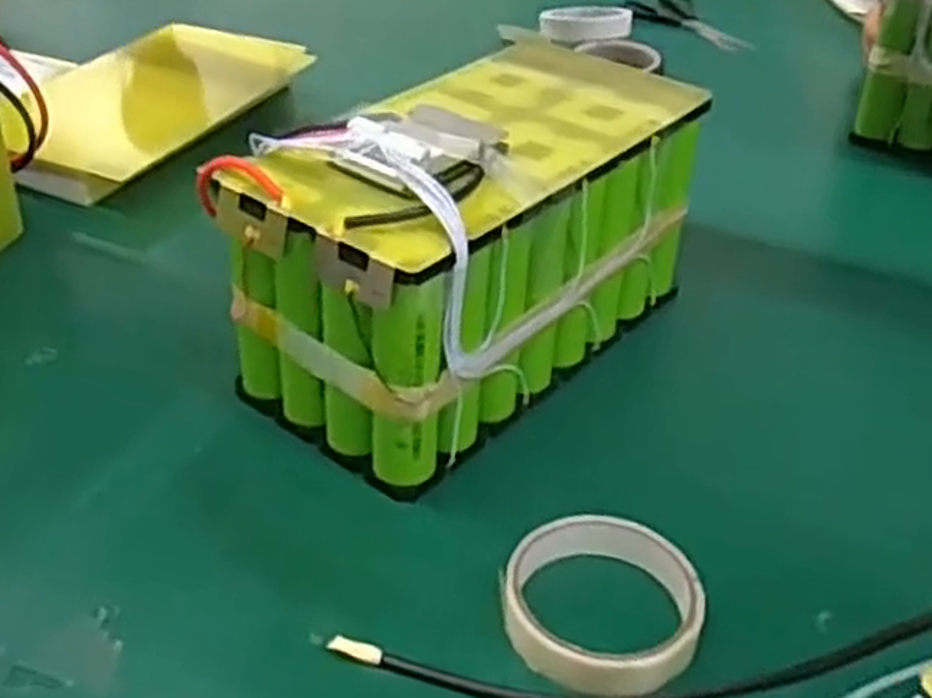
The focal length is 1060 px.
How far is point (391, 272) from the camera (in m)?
0.555
